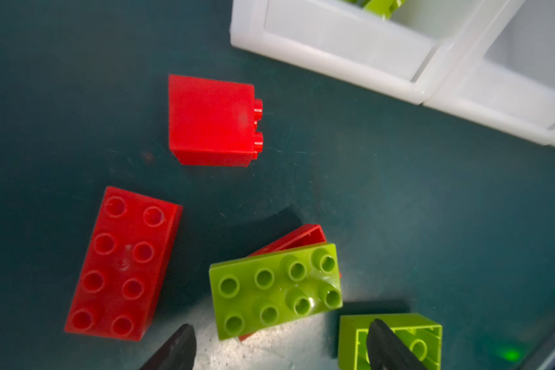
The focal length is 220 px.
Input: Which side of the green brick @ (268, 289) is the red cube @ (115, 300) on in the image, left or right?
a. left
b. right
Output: a
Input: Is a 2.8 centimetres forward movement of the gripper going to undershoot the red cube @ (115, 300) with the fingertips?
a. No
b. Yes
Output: a
